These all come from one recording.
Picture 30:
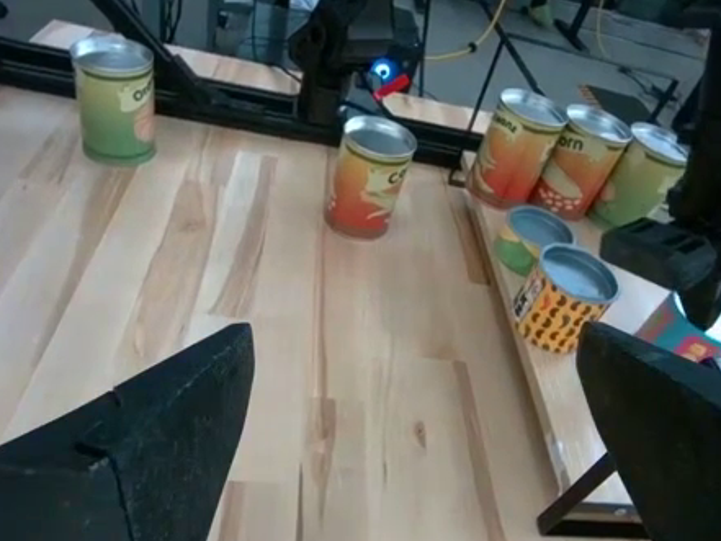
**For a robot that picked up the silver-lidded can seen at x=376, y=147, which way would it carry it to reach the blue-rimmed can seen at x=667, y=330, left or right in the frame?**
right

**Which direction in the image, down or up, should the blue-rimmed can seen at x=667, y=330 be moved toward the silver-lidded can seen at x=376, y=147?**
up

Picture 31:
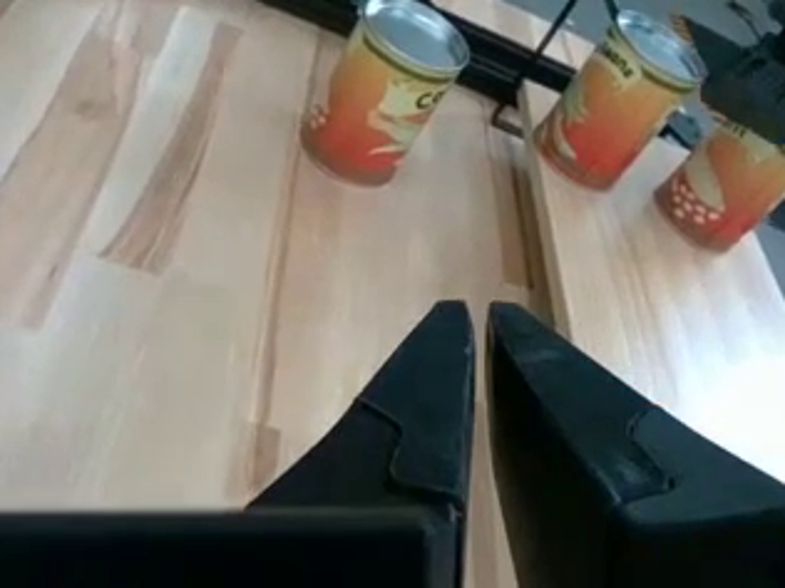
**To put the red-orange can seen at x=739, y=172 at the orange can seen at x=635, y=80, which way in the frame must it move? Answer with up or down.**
up

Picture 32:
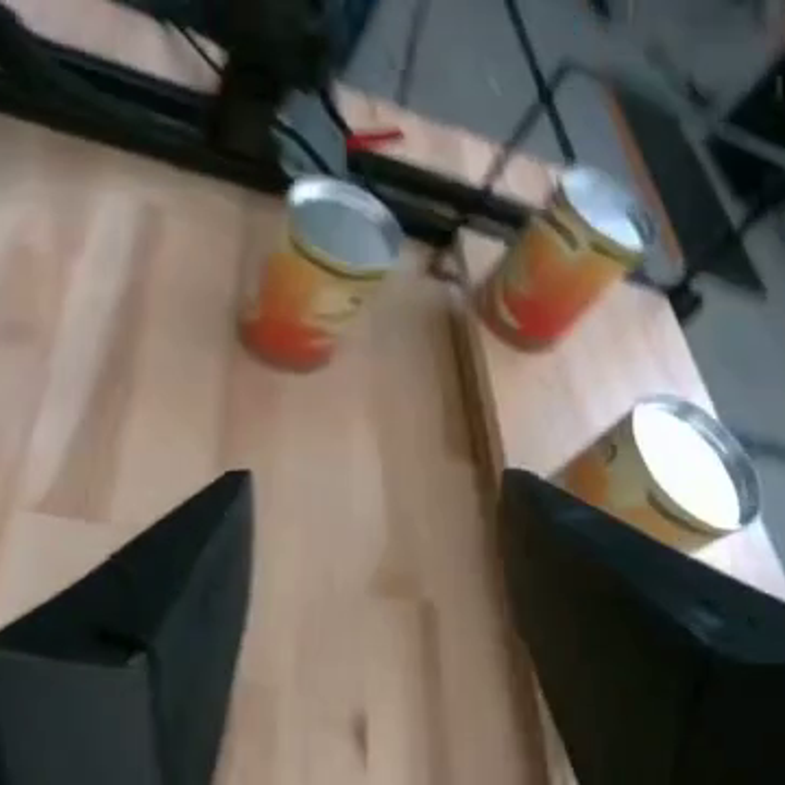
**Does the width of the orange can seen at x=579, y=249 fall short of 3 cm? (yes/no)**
no

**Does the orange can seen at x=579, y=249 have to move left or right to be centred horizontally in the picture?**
left

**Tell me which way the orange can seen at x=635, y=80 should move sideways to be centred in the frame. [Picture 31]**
left

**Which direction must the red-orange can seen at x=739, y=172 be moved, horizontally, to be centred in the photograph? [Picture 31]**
left

